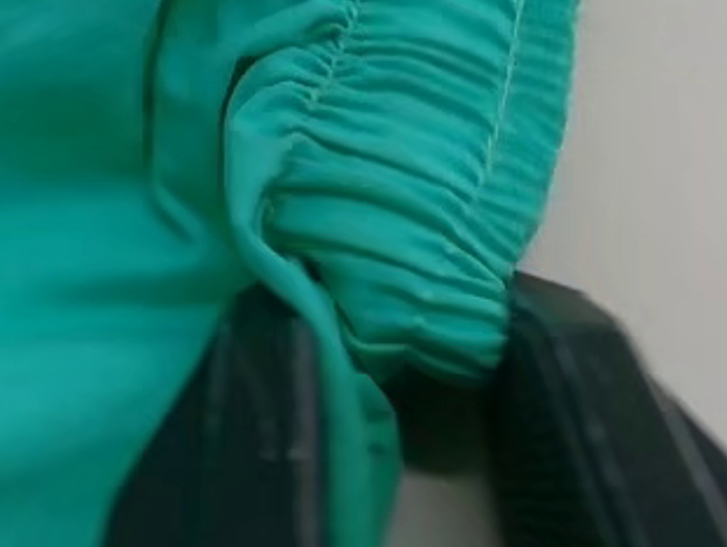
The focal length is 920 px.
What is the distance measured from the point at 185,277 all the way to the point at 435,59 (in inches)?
1.36

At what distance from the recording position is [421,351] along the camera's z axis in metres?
0.08

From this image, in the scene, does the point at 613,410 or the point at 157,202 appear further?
the point at 157,202

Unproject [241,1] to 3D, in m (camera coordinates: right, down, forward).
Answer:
(-0.013, -0.030, 0.098)

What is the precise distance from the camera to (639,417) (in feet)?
0.23

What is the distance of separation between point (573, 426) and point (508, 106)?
0.117 feet

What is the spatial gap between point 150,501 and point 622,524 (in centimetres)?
3.3

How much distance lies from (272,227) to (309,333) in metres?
0.01

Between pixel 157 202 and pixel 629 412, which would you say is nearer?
pixel 629 412

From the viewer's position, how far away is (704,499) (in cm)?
6.7

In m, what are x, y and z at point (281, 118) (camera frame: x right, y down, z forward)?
(-0.008, -0.015, 0.088)

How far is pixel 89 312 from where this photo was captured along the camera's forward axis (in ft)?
0.33

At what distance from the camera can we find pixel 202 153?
0.324ft

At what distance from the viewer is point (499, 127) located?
3.58 inches

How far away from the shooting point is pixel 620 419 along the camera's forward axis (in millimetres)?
70

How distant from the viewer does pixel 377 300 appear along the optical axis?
0.08 metres

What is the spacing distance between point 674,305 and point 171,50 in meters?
0.06

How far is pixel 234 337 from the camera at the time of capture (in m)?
0.07

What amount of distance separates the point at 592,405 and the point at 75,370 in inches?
2.06

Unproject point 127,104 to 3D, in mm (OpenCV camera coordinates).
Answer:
(-26, -19, 100)
